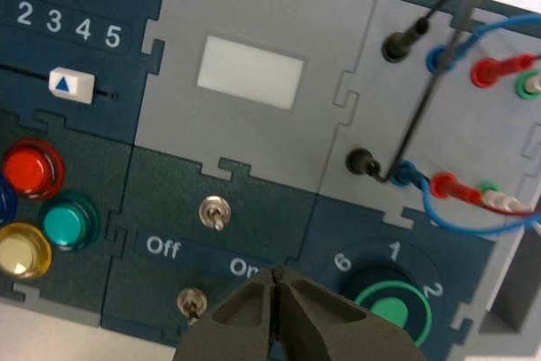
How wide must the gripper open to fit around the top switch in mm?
17 millimeters
